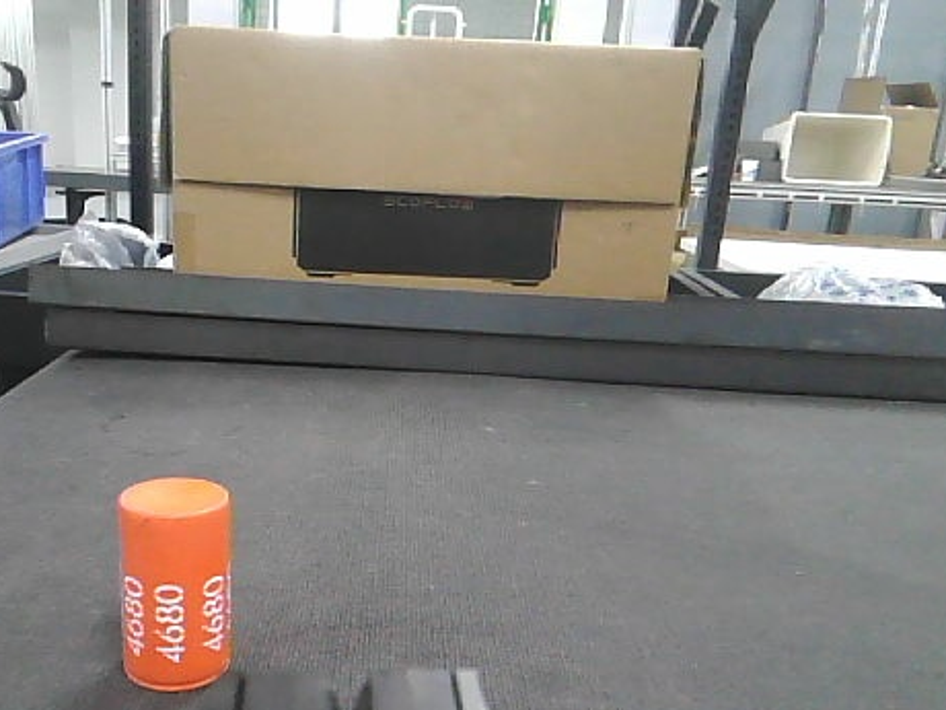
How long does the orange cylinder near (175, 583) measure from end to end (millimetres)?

87 millimetres

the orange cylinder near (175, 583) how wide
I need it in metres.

0.043 metres

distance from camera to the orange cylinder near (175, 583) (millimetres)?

404 millimetres

